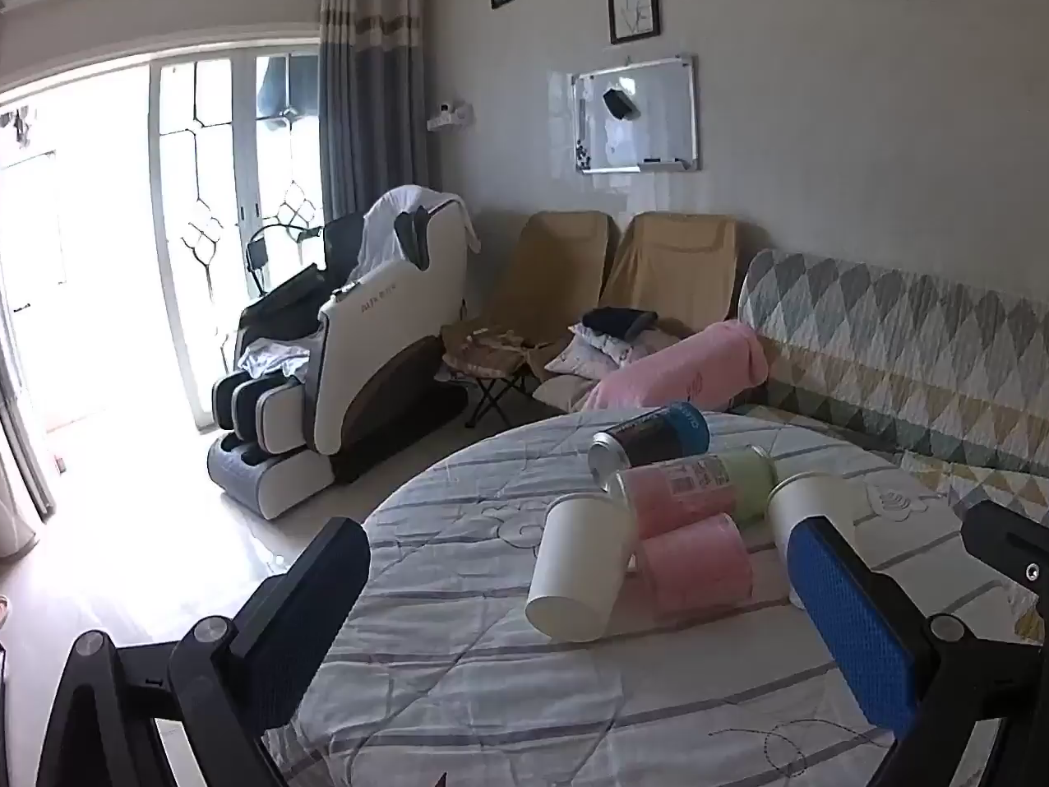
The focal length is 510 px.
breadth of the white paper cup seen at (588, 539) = 56 mm.
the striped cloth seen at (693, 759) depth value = 204 mm.
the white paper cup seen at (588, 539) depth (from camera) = 311 mm.
